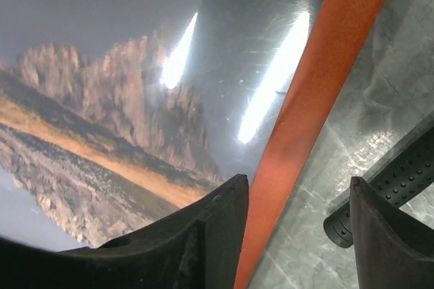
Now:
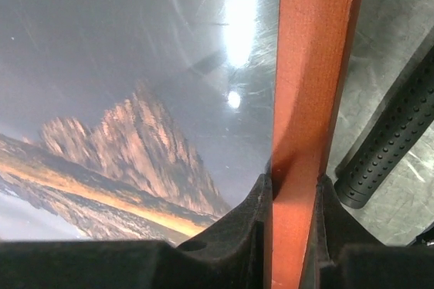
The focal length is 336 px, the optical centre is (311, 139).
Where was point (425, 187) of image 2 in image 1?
hidden
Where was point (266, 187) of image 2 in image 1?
on the gripper
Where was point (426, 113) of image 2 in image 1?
out of view
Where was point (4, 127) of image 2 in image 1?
out of view
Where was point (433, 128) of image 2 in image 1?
out of view
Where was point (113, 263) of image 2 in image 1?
on the gripper
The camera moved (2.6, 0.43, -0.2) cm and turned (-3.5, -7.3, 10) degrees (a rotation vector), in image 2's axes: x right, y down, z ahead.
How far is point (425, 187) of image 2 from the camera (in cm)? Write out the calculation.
In image 1: hidden, so can't triangulate
Estimated depth ≈ 19.0 cm
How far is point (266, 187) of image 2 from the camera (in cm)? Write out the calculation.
In image 1: it moves with the camera, so can't triangulate
Estimated depth ≈ 12.4 cm
